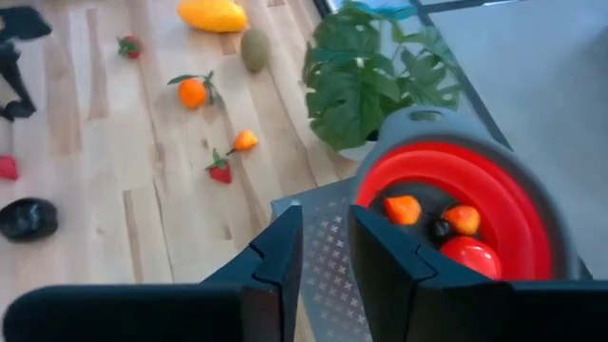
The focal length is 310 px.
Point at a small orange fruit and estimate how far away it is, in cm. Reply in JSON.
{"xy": [404, 210], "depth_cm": 30.5}
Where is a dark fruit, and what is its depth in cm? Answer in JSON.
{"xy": [28, 217], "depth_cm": 37.1}
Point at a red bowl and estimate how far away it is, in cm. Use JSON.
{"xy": [440, 164], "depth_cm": 31.2}
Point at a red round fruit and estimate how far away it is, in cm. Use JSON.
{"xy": [467, 251], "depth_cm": 28.3}
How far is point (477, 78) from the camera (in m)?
1.843
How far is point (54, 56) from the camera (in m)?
0.506
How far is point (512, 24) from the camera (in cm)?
207.9
